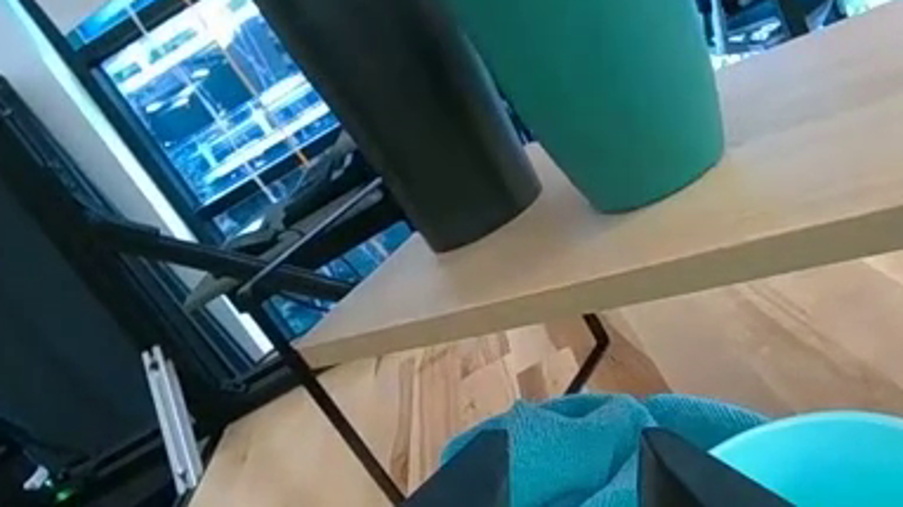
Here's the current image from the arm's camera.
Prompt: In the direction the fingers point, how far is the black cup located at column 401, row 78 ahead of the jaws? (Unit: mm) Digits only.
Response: 226

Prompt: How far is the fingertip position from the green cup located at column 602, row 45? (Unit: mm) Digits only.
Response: 177

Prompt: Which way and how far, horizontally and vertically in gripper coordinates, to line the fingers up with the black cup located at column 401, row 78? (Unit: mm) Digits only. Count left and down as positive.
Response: 54, -42

